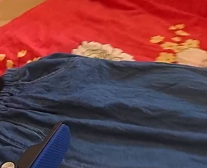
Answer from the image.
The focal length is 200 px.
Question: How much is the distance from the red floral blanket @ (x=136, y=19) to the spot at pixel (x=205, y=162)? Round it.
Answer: 32cm.

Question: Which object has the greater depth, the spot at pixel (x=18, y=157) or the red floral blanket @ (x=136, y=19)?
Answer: The red floral blanket @ (x=136, y=19).

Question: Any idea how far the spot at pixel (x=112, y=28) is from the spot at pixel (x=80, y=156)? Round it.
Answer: 26cm.

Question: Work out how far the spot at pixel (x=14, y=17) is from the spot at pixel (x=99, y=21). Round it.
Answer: 28cm.

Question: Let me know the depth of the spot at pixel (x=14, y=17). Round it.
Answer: 51cm.

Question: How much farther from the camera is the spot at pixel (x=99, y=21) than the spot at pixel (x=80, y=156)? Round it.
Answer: 21cm.

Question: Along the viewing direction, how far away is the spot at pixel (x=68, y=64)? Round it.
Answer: 29cm.

